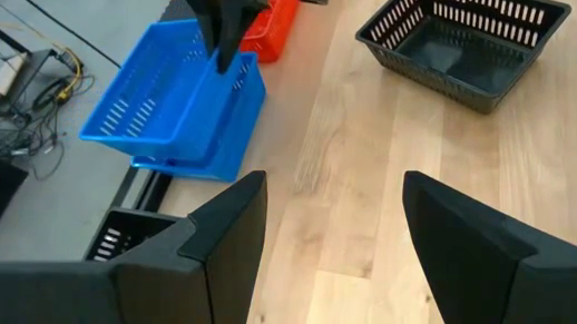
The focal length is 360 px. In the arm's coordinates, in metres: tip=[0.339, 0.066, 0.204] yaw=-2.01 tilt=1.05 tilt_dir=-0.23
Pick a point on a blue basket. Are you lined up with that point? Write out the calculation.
Blue basket: pixel (158, 115)
Spot straight below the gripper: (420, 318)
Offset right in the image ≈ -0.247 m
Offset up in the image ≈ 0.219 m
Image right, in the arm's axes = (cos(yaw), sin(yaw)) = (cos(-2.01), sin(-2.01)) = (-0.425, -0.905)
Image up, in the arm's axes = (-sin(yaw), cos(yaw)) = (0.905, -0.425)
Move = offset right * image right + offset up * image up = -0.247 * (-0.425, -0.905) + 0.219 * (0.905, -0.425) = (0.303, 0.130) m
Goal = tip + move = (0.339, 0.066) + (0.303, 0.130) = (0.642, 0.196) m
Length of the move = sqrt(0.303^2 + 0.130^2) = 0.330 m
Lined up (within 0.02 m)? 0.330 >= 0.02, so no
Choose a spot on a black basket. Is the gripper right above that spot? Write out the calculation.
Black basket: pixel (460, 31)
Spot straight below the gripper: (420, 318)
Offset right in the image ≈ 0.098 m
Offset up in the image ≈ 0.273 m
Image right, in the arm's axes = (cos(yaw), sin(yaw)) = (cos(-2.01), sin(-2.01)) = (-0.425, -0.905)
Image up, in the arm's axes = (-sin(yaw), cos(yaw)) = (0.905, -0.425)
Move = offset right * image right + offset up * image up = 0.098 * (-0.425, -0.905) + 0.273 * (0.905, -0.425) = (0.205, -0.205) m
Goal = tip + move = (0.339, 0.066) + (0.205, -0.205) = (0.544, -0.139) m
Length of the move = sqrt(0.205^2 + (-0.205)^2) = 0.290 m
Lined up (within 0.02 m)? 0.290 >= 0.02, so no
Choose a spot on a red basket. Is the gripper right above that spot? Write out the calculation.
Red basket: pixel (266, 35)
Spot straight below the gripper: (420, 318)
Offset right in the image ≈ -0.116 m
Offset up in the image ≈ 0.307 m
Image right, in the arm's axes = (cos(yaw), sin(yaw)) = (cos(-2.01), sin(-2.01)) = (-0.425, -0.905)
Image up, in the arm's axes = (-sin(yaw), cos(yaw)) = (0.905, -0.425)
Move = offset right * image right + offset up * image up = -0.116 * (-0.425, -0.905) + 0.307 * (0.905, -0.425) = (0.327, -0.025) m
Goal = tip + move = (0.339, 0.066) + (0.327, -0.025) = (0.666, 0.041) m
Length of the move = sqrt(0.327^2 + (-0.025)^2) = 0.328 m
Lined up (within 0.02 m)? 0.328 >= 0.02, so no
